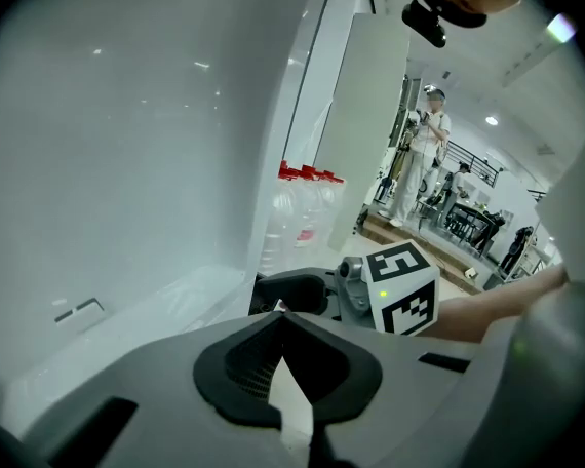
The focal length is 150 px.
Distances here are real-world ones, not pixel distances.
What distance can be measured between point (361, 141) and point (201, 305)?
111.2cm

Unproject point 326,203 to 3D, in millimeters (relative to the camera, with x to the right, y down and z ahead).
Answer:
(195, -171, 864)

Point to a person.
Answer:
[420,156]

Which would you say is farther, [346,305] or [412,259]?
[346,305]

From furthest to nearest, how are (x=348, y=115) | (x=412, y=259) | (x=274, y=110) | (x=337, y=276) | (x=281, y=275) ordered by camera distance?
(x=348, y=115) > (x=281, y=275) > (x=337, y=276) > (x=412, y=259) > (x=274, y=110)

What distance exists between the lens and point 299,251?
765 millimetres

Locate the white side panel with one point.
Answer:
[106, 160]

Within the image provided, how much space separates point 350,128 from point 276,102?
1.050 m

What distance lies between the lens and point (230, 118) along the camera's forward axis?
0.080 meters

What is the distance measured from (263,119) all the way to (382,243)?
5.854ft

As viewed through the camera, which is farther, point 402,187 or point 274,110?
point 402,187

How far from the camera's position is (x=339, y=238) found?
1102mm

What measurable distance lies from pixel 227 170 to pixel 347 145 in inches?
41.07

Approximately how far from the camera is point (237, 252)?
5.04 inches

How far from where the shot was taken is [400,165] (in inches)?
91.82

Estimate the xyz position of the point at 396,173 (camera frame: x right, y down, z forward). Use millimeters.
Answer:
(1853, -1058, 2408)

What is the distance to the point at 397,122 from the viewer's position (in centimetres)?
116.9

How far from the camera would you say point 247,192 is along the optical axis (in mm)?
107

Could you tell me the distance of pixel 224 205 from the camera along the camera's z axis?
10.6 cm
